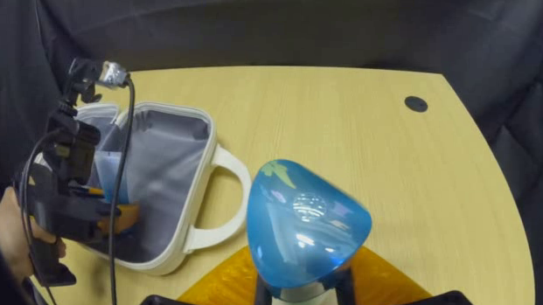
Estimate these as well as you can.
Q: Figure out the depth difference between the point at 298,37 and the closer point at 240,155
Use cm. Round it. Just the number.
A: 15
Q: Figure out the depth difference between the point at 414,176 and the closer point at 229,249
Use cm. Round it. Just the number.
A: 7
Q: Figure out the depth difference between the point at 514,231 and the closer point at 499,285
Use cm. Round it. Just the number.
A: 6
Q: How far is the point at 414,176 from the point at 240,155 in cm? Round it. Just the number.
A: 31
